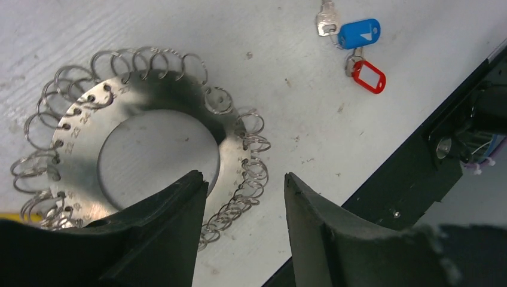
The sideways direction that takes the gripper away from the blue tag at (360, 33) is left.
The small silver key at (328, 21) is the target; the vertical direction the red tag at (368, 76) needs to travel in the image is up.
Horizontally, the gripper falls on this side of the small silver key at (328, 21) in the photo: left
The gripper lines up with the red tag at (368, 76) by moving to the right.
